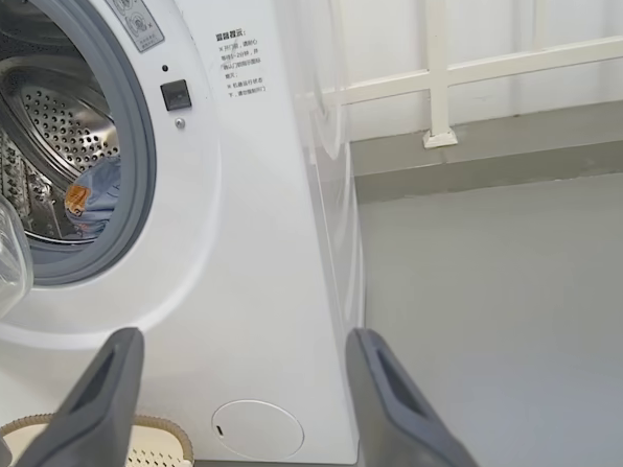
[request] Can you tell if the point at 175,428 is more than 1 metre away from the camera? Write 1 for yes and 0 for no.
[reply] 0
